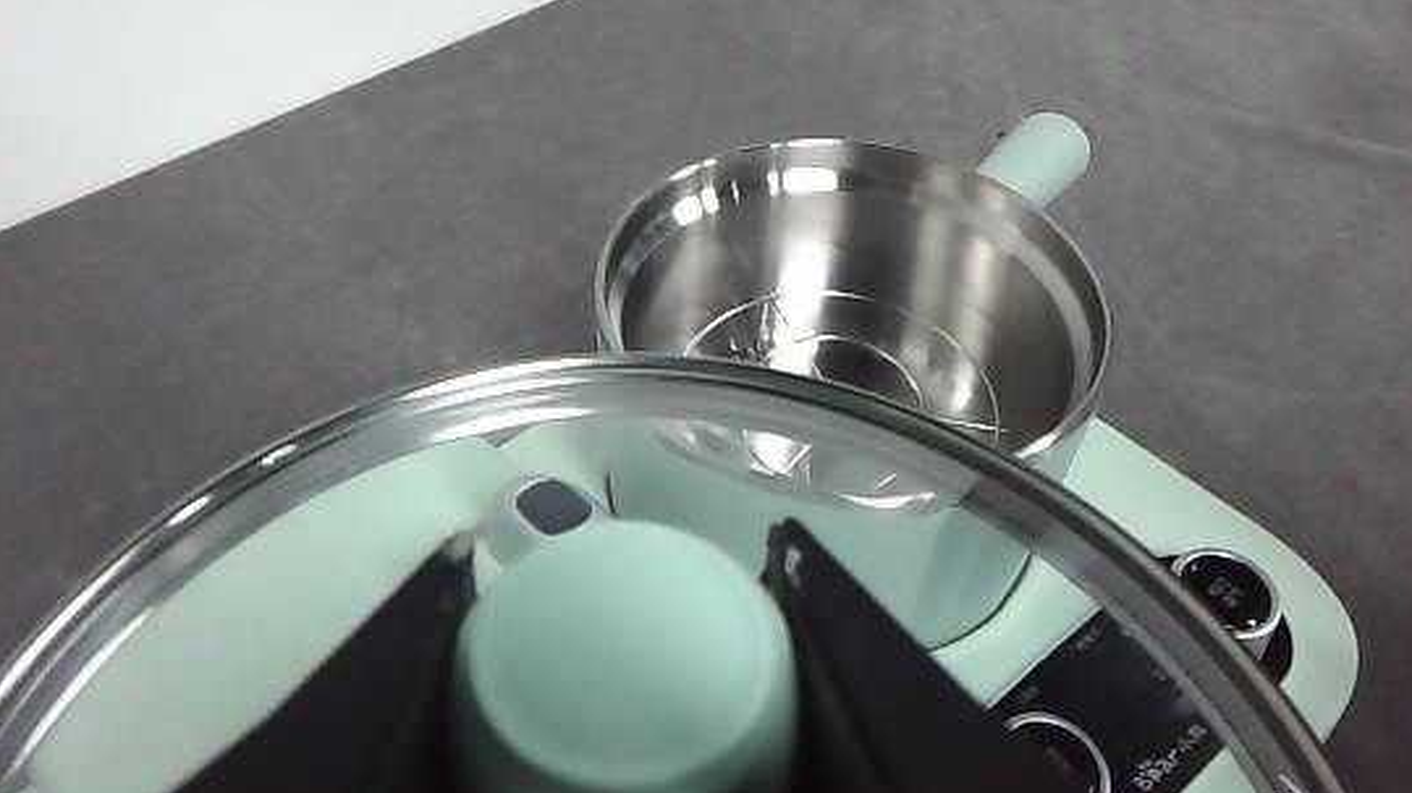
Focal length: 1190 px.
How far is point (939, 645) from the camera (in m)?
0.365
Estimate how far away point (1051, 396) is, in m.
0.368
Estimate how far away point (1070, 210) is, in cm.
62.0
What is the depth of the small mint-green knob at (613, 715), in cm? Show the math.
Real size ≈ 2.8 cm
Opposite edges: (451, 715), (797, 715)
Size in the image = 797 − 451 = 346 px
Distance = focal length × real size ÷ size in the image = 1190 × 2.8 ÷ 346 = 9.6 cm
